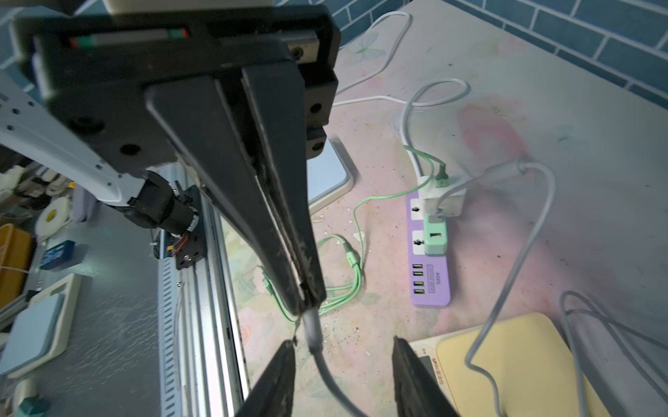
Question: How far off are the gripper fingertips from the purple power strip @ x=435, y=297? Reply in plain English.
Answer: 243 mm.

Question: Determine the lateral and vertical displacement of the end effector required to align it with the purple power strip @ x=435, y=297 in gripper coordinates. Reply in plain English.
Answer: You'd move 123 mm right and 132 mm down.

